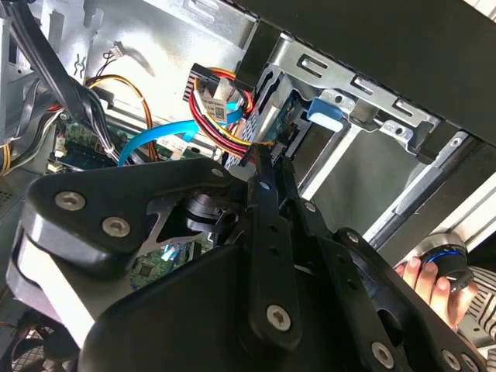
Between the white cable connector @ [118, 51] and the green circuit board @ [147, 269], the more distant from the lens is the green circuit board.
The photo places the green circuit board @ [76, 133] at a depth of 30 cm.
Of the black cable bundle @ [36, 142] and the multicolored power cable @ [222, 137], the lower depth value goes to the multicolored power cable.
